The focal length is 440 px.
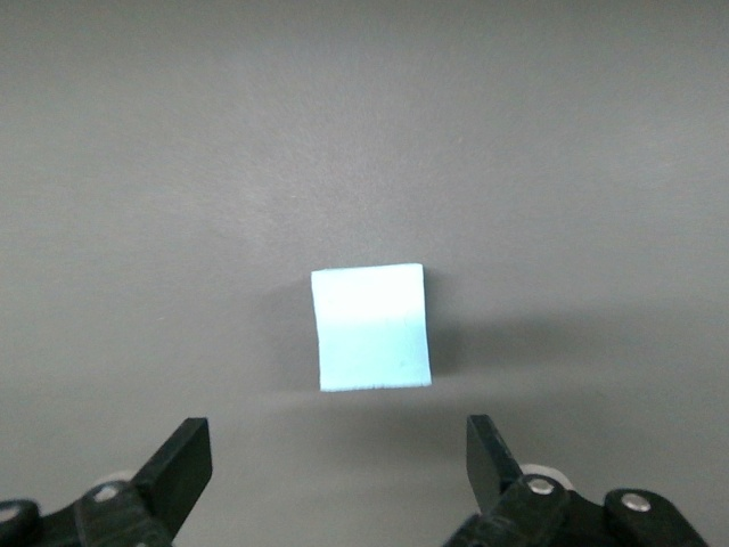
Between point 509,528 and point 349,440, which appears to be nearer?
point 509,528

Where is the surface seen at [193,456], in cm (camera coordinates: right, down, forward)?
(-5.4, 5.5, 13.6)

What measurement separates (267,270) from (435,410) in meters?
0.140

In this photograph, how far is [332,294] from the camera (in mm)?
225

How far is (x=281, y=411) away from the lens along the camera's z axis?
0.285 meters

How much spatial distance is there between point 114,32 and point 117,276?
15.9cm

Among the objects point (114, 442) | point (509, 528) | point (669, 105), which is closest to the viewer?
point (509, 528)

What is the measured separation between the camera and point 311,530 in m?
0.286

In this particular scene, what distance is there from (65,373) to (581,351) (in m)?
0.336

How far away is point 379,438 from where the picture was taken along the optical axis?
0.925 ft

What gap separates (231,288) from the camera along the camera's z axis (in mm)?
285

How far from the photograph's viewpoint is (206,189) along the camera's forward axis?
0.285m

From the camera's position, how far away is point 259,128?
11.09 inches

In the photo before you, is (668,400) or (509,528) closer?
(509,528)

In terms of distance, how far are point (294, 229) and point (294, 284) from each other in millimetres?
35

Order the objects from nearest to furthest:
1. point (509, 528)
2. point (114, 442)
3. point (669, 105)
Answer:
point (509, 528)
point (669, 105)
point (114, 442)

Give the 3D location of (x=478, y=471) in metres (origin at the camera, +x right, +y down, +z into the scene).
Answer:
(0.034, 0.059, 0.135)

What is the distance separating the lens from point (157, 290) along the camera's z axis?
0.288 metres

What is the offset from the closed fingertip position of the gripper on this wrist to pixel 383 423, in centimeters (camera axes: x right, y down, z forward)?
(2.0, 3.0, 11.7)

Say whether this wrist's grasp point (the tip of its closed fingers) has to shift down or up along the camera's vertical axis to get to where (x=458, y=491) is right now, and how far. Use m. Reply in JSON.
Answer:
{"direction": "down", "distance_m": 0.074}

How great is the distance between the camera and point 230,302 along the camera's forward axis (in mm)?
285

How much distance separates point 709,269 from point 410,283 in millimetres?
193

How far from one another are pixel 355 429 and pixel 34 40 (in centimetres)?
32.9

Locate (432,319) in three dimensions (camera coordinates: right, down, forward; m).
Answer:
(0.040, 0.026, 0.278)

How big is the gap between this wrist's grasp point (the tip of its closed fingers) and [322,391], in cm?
12.1

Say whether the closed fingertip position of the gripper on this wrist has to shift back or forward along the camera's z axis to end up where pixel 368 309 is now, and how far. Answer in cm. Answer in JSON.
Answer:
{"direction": "forward", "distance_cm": 6.0}
